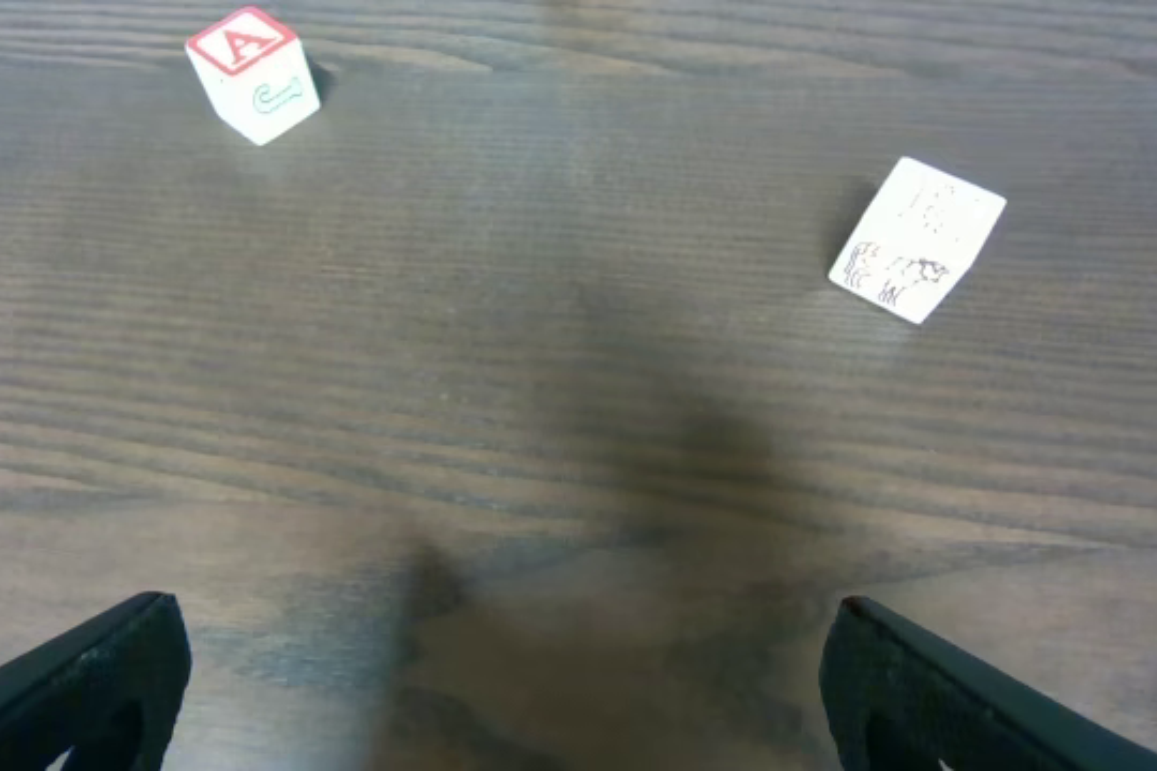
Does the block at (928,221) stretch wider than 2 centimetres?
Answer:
Yes.
